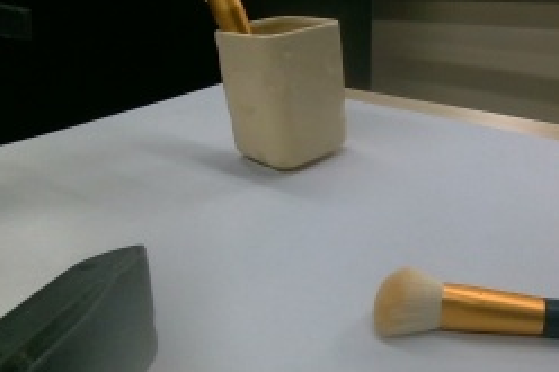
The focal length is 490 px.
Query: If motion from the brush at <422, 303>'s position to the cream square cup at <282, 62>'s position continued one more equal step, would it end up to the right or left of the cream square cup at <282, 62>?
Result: left
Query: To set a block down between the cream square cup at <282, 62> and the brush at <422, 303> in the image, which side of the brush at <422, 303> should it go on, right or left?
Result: left
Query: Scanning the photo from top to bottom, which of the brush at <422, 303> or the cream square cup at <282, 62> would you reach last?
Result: the brush
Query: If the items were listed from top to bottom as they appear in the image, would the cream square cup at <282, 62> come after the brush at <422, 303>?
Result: no
